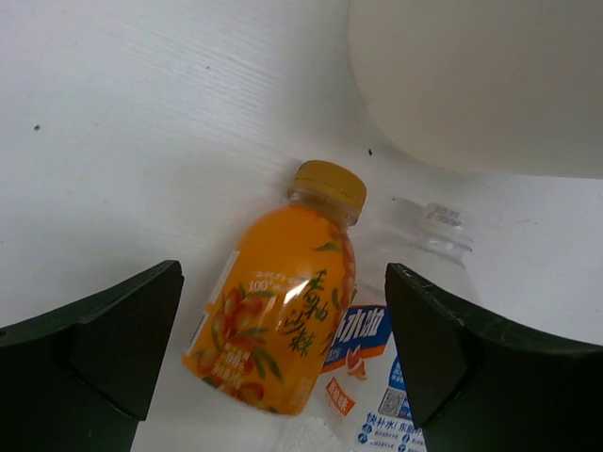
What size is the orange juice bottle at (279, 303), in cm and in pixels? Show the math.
Real size ≈ 11.5 cm
Endpoints: (235, 398), (344, 169)
Size in the image = √((344 - 235)² + (398 - 169)²) = 254 px
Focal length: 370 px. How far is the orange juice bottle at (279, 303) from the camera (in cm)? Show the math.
Distance = focal length × real size / size in the image = 370 × 11.5 / 254 = 16.8 cm
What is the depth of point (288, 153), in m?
0.21
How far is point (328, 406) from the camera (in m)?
0.19
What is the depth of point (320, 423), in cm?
23.8
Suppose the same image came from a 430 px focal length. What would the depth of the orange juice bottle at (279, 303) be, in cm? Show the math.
Distance = focal length × real size / size in the image = 430 × 11.5 / 254 = 19.5 cm
